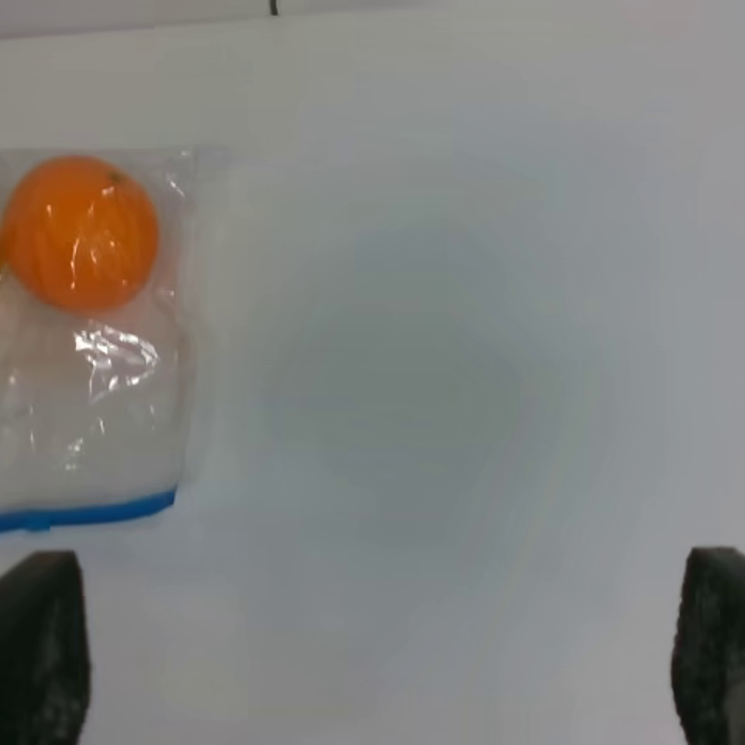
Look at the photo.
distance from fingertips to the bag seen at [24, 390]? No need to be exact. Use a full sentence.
The separation between the fingertips and the bag seen at [24, 390] measures 38 centimetres.

